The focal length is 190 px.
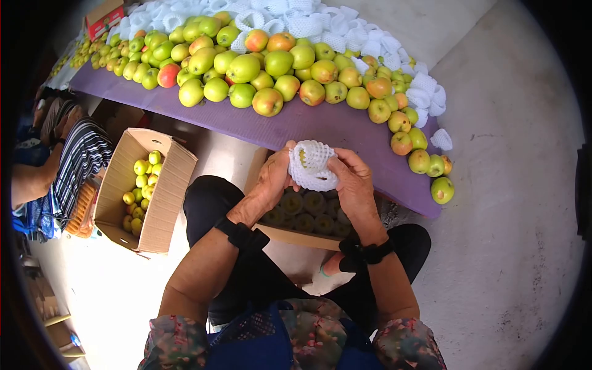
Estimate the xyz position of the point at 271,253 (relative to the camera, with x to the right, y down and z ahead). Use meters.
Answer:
(-0.123, 0.248, 0.729)

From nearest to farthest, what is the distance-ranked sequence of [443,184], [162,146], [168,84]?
[168,84] → [443,184] → [162,146]

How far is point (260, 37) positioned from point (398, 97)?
16.93 inches

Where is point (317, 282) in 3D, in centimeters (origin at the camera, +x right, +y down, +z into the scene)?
(6.9, 39.3, 75.0)

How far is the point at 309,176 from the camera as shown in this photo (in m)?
0.274

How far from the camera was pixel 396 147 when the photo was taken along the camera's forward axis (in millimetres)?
436

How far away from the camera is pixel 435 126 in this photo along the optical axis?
591mm

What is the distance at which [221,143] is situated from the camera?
0.825 metres

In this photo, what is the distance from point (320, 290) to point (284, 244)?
260 mm

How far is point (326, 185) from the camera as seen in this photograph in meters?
0.270

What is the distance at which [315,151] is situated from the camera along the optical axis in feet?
0.906

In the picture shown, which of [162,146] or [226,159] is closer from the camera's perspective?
[162,146]

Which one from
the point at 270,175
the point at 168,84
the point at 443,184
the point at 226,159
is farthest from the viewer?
the point at 226,159

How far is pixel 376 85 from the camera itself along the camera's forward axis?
39.2cm

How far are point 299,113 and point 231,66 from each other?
19.7cm

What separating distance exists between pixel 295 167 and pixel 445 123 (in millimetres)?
682

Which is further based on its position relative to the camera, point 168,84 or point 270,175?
point 168,84

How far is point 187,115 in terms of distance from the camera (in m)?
0.366

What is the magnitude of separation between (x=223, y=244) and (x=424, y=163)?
1.631ft

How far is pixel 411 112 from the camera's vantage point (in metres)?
0.472

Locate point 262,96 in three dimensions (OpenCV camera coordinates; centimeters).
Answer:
(-8.2, -19.7, 35.2)

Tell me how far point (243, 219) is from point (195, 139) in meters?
0.738
